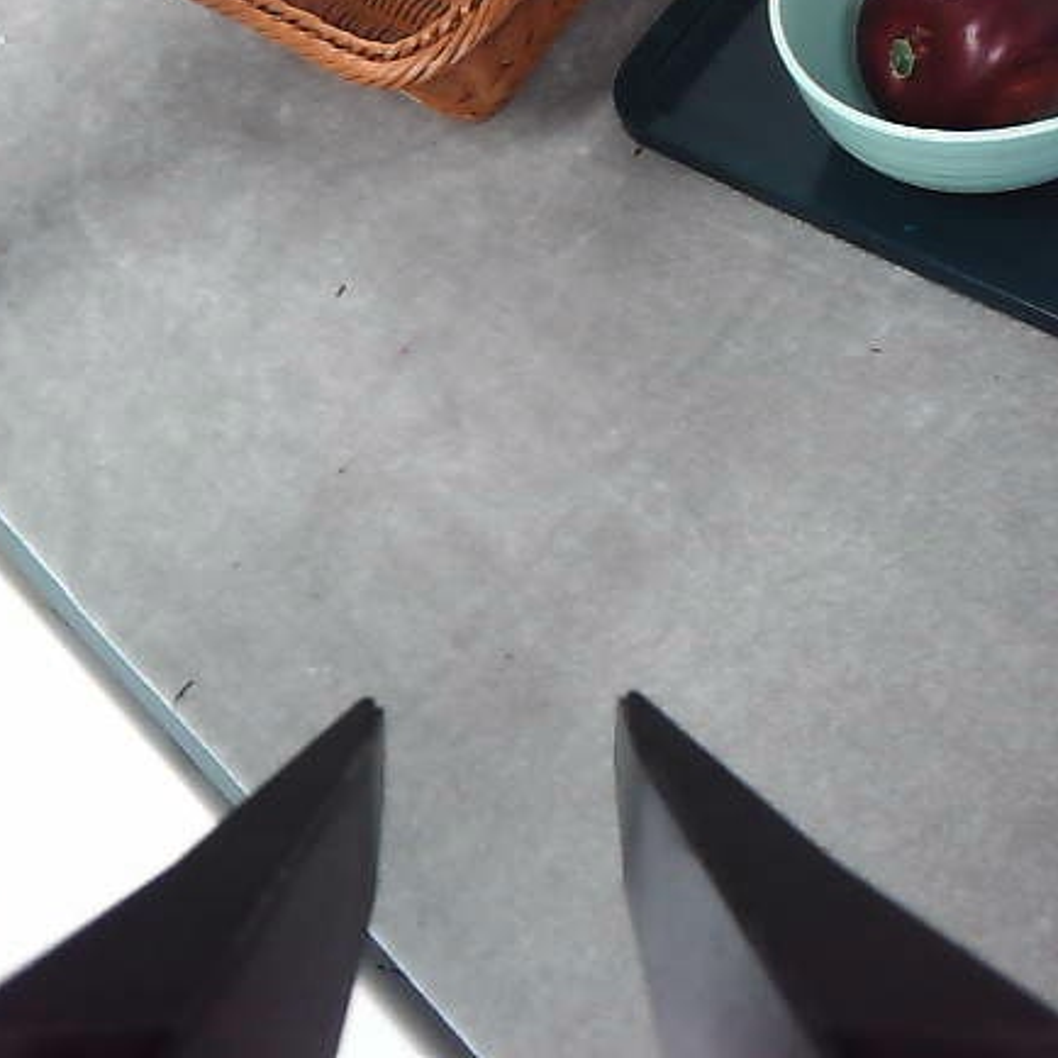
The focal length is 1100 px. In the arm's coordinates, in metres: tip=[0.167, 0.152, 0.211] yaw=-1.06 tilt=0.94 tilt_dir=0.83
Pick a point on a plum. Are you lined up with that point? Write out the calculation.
Plum: pixel (981, 15)
Going straight down, the gripper lands at: (791, 926)
Gap right in the picture ≈ 0.088 m
Gap up in the picture ≈ 0.219 m
Picture right, in the arm's axes = (cos(yaw), sin(yaw)) = (cos(-1.06), sin(-1.06)) = (0.489, -0.872)
Picture up, in the arm's axes = (-sin(yaw), cos(yaw)) = (0.872, 0.489)
Move = gap right · picture right + gap up · picture up = 0.088 · (0.489, -0.872) + 0.219 · (0.872, 0.489) = (0.234, 0.030) m
New position = tip + move = (0.167, 0.152) + (0.234, 0.030) = (0.401, 0.182) m
Length of the move = √(0.234² + 0.030²) = 0.236 m
Lined up (within 0.02 m)? 0.236 ≥ 0.02, so no
